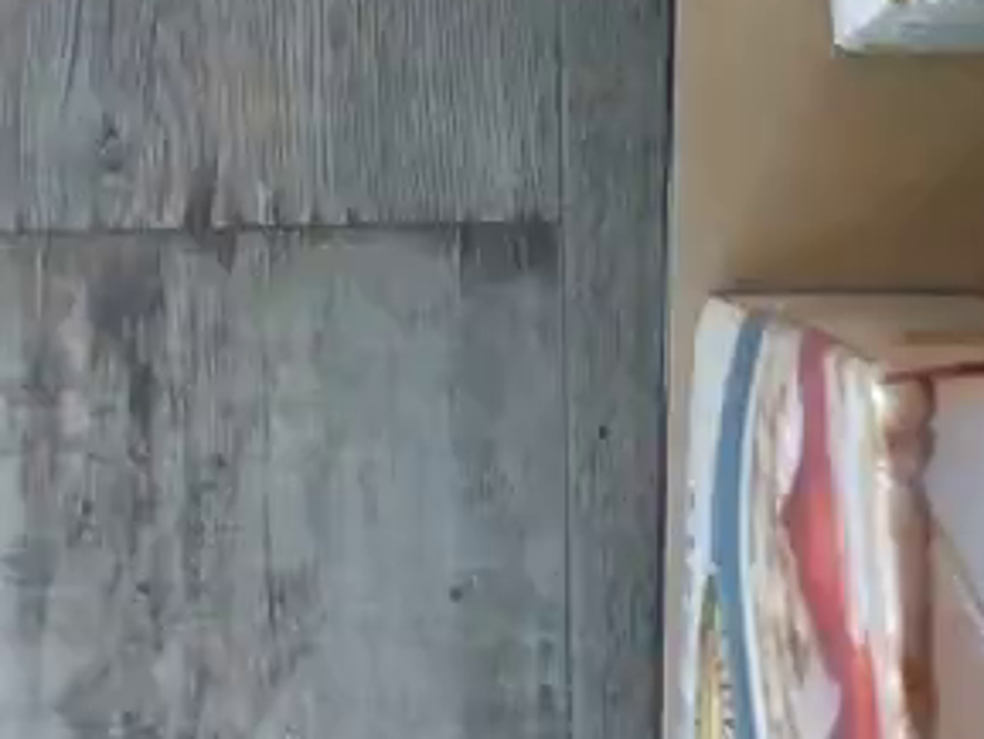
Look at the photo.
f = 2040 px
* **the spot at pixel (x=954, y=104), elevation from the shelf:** 0 cm
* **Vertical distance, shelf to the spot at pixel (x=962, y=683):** 20 cm
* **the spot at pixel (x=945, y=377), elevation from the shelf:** 20 cm
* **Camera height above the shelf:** 37 cm
